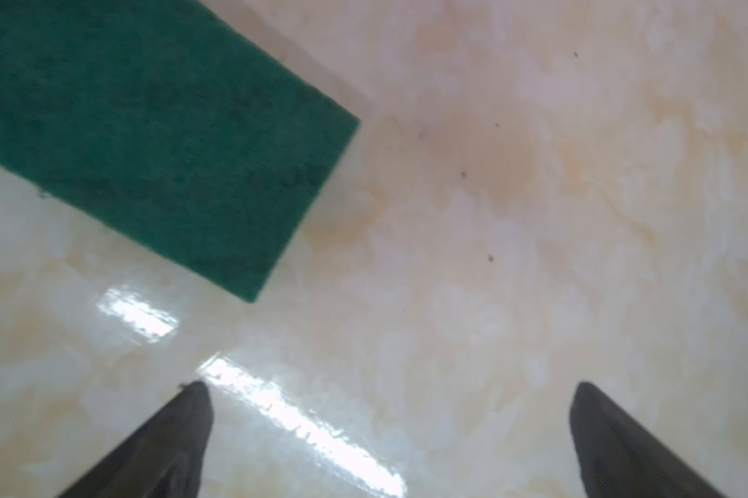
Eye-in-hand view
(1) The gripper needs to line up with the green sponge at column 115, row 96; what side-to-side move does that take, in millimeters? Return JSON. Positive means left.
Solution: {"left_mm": 80}
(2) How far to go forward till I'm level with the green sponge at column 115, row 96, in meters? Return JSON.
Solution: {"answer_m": 0.051}
